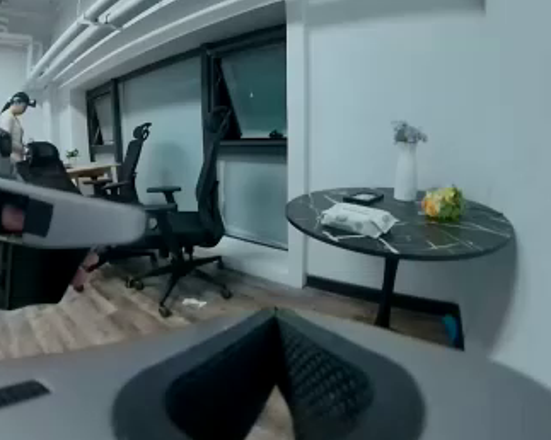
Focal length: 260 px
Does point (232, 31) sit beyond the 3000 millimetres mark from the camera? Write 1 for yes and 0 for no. 0
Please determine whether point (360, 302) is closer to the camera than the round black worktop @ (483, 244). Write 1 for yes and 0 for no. 0
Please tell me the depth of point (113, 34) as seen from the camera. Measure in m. about 1.842 metres
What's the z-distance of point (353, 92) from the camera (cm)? about 122.7 centimetres
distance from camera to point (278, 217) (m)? about 2.086 metres
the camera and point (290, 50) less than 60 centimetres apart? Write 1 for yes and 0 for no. 0
